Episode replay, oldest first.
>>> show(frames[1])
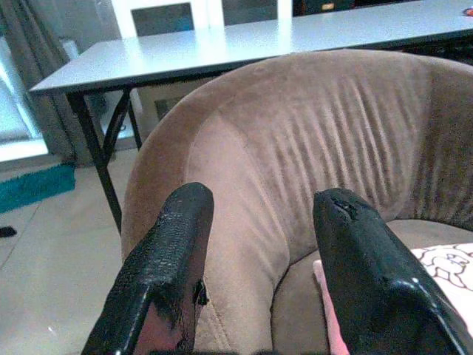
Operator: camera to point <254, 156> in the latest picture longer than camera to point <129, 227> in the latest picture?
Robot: Yes.
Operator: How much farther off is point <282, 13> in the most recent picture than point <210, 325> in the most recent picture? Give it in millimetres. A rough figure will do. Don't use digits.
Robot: Nine hundred twenty-three millimetres.
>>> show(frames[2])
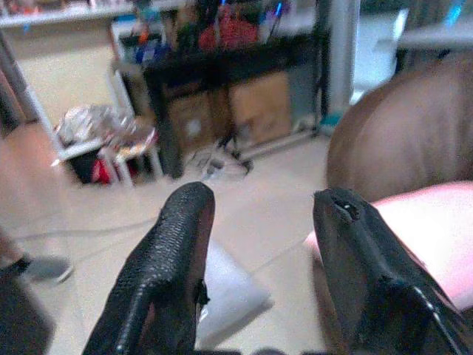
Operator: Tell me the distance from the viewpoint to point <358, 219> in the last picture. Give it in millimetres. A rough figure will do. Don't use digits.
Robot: Seventy-four millimetres.
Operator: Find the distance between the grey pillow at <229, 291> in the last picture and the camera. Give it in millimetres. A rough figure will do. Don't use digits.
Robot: Nine hundred sixty-five millimetres.
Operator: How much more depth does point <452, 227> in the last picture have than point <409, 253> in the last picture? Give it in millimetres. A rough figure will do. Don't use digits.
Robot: Four hundred thirty-six millimetres.
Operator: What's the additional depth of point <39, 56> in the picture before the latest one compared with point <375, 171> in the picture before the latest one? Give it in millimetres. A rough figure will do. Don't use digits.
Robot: Seven hundred thirty-eight millimetres.
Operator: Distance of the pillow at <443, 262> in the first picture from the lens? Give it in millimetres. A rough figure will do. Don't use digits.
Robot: Three hundred ninety-nine millimetres.
